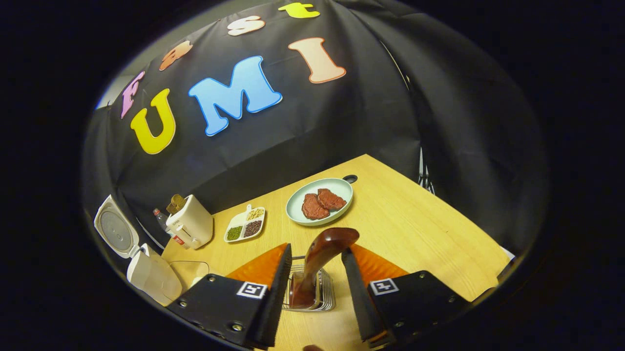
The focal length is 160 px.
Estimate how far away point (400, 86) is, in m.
0.49
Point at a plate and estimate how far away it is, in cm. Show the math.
Pixel: (339, 186)
Edge pixels: (287, 215), (352, 188)
Apparent span = sqrt((352 - 287)**2 + (215 - 188)**2) = 70 px
Physical span ~ 19.5 cm
Depth = focal length * physical span / apparent span = 160 * 19.5 / 70 = 44.6 cm
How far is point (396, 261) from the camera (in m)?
0.20
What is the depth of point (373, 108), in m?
0.55
